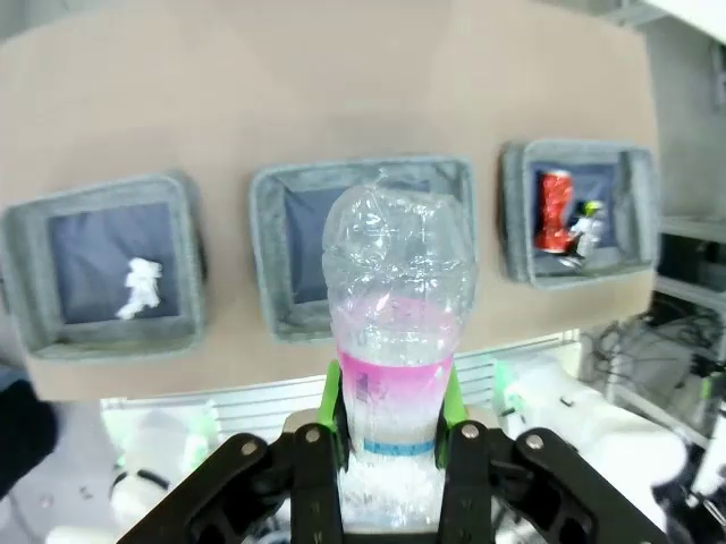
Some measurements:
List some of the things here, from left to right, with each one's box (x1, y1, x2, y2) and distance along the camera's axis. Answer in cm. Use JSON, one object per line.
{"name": "gray fabric bin", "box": [0, 173, 205, 362], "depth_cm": 48.2}
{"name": "crumpled white tissue", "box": [116, 257, 162, 320], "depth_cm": 49.7}
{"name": "gray fabric bin", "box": [250, 156, 476, 342], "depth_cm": 54.1}
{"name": "gray fabric bin", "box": [503, 139, 660, 289], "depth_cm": 62.7}
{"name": "red soda can", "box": [534, 170, 574, 254], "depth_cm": 58.3}

